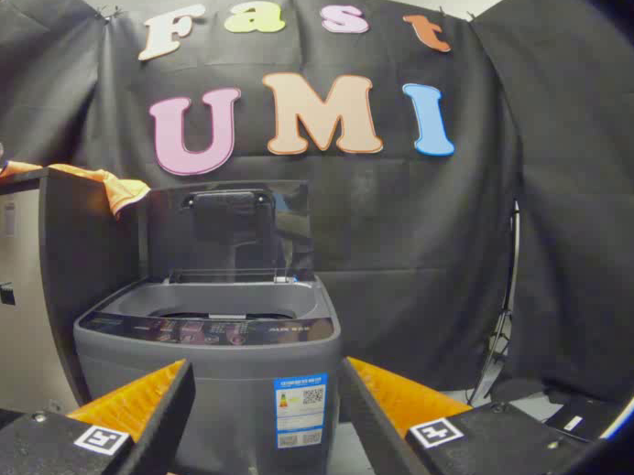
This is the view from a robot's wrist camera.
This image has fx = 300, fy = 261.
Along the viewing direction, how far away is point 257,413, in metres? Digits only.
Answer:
0.281
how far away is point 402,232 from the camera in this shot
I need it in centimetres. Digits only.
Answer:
85.7
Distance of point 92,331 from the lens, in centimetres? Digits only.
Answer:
28.0
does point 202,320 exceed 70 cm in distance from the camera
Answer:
Nope
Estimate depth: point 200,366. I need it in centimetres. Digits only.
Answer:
27.4
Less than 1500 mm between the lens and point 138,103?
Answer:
Yep
